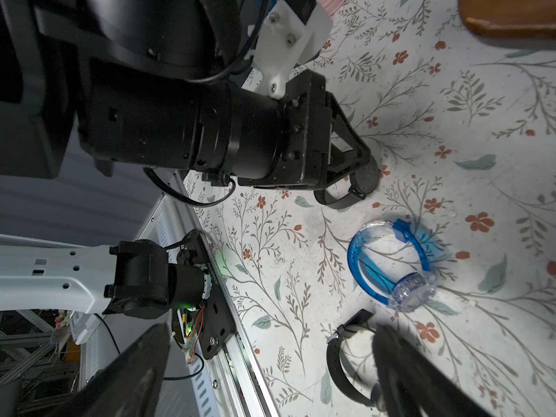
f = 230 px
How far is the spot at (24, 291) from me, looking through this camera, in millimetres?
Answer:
The camera is 226 millimeters from the spot at (24, 291).
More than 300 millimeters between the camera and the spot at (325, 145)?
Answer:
no
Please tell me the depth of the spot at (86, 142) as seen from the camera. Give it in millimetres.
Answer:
108 millimeters from the camera.
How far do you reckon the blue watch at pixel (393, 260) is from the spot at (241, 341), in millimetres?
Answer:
223 millimeters or so.
